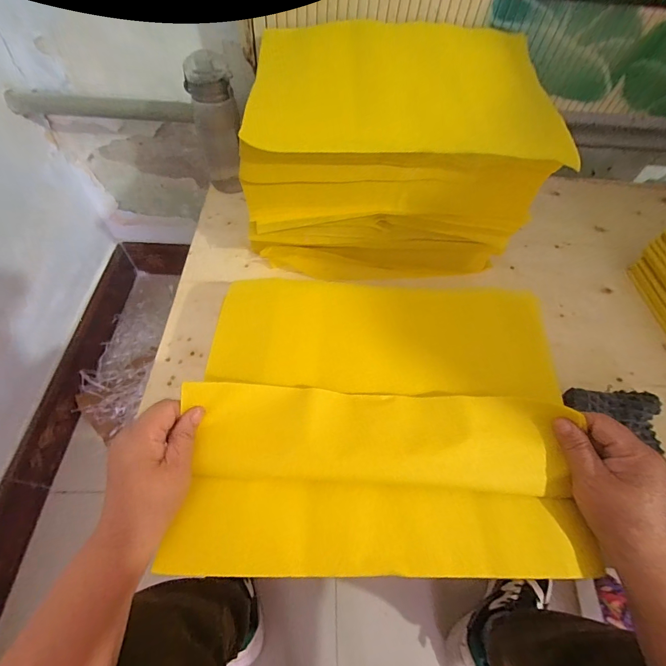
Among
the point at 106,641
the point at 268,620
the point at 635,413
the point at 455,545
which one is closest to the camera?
the point at 106,641

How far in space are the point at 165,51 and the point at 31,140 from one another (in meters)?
0.331

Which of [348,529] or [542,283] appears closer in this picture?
[348,529]

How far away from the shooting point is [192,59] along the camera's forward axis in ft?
1.575

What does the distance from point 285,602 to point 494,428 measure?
0.589m

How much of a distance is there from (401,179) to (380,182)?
25 mm

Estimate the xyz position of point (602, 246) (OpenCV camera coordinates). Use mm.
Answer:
(476, -153, 596)

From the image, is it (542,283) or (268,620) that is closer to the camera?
(542,283)

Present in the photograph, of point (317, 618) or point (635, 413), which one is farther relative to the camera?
point (317, 618)

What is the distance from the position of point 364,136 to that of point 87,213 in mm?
798

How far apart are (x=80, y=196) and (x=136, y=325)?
0.334 m

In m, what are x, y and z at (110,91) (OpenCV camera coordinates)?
(-0.423, -0.459, 0.640)

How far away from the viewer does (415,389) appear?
13.26 inches

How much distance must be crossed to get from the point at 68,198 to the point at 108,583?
845 millimetres

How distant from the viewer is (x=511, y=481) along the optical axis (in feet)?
0.949

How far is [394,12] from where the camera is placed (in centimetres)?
48.6

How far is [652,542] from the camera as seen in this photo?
0.245 metres

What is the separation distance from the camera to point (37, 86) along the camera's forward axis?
647 millimetres

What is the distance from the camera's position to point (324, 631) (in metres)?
0.625

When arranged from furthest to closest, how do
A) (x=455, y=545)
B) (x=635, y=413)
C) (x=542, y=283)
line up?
(x=542, y=283) → (x=635, y=413) → (x=455, y=545)

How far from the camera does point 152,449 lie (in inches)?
10.36

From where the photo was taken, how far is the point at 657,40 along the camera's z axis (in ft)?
1.743

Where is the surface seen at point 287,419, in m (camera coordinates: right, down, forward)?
(-0.041, 0.078, 0.302)
